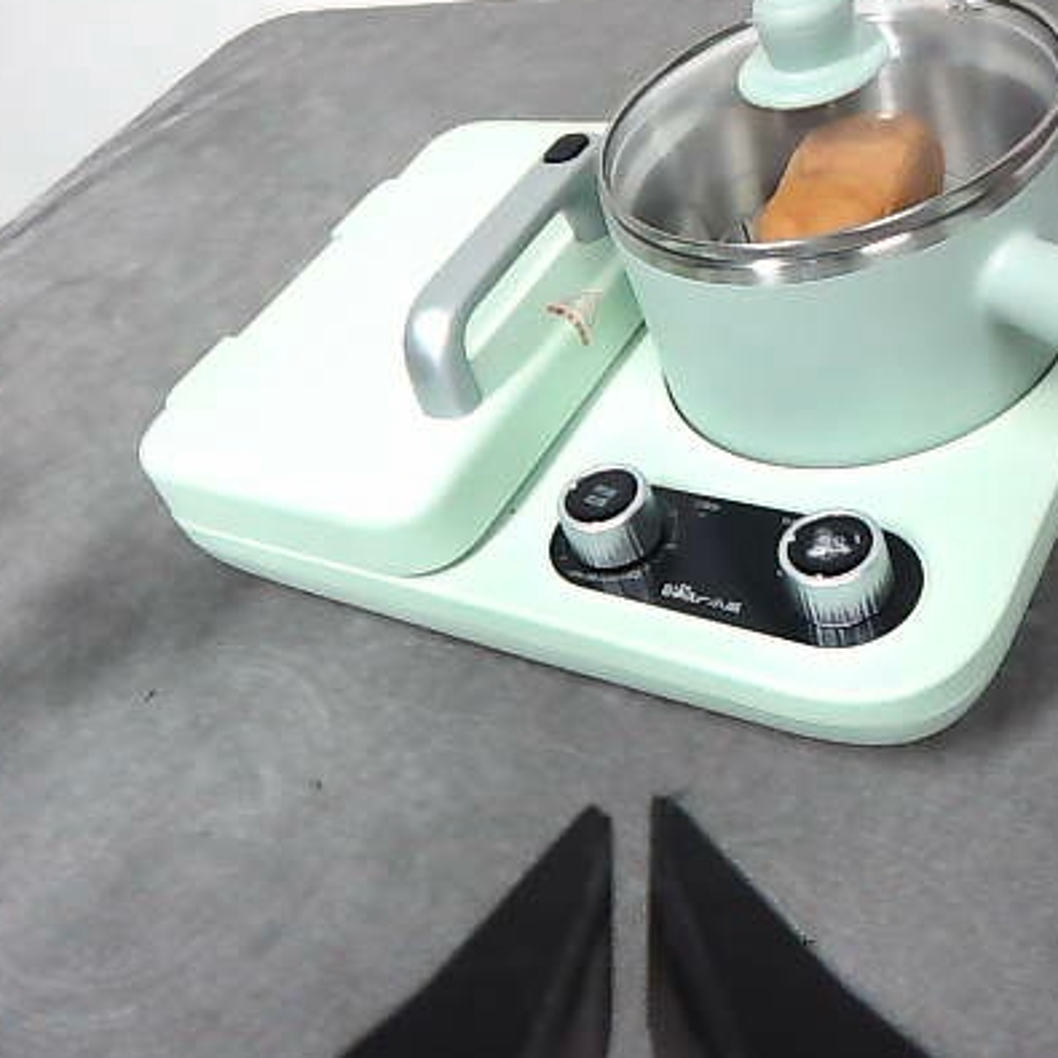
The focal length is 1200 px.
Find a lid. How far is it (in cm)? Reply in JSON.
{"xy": [845, 119], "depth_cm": 39.8}
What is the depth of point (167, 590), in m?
0.57
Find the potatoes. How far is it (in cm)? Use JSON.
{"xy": [850, 180], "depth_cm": 38.2}
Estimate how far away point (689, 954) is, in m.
0.09
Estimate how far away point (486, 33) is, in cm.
90.1
